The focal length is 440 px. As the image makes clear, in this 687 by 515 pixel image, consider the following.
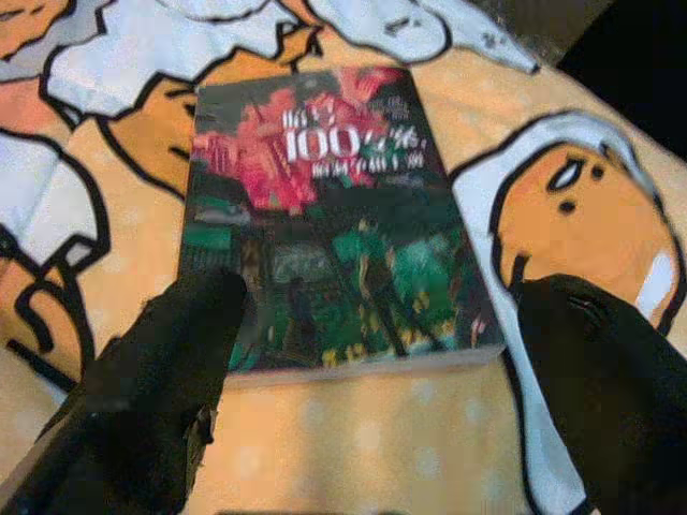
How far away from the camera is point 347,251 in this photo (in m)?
0.210

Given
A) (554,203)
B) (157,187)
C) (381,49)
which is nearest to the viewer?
(157,187)

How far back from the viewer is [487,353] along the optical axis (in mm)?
186

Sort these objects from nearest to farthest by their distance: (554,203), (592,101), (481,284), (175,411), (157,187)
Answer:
(175,411) → (481,284) → (157,187) → (554,203) → (592,101)

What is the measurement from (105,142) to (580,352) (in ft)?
0.823

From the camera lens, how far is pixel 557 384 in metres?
0.085

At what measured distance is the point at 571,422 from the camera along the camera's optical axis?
80 millimetres

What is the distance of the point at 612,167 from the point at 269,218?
8.64 inches

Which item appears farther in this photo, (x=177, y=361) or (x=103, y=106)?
(x=103, y=106)

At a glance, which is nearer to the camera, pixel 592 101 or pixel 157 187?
pixel 157 187

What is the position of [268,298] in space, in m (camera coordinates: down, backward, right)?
(0.018, -0.195, -0.034)

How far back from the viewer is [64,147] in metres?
0.234

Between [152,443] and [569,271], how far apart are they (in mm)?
221

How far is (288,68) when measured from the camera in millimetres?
297

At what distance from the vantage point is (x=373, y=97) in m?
0.271

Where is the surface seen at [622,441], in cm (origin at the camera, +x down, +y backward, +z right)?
(2.8, -6.7, 4.2)

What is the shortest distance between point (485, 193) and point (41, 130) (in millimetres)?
248

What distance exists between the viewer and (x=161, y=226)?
215 mm

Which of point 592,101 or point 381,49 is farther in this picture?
point 592,101

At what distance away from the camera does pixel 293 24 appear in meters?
0.324

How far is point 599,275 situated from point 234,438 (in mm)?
197

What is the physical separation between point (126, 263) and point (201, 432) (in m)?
0.149

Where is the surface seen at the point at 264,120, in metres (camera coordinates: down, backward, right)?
(-0.082, -0.261, -0.049)
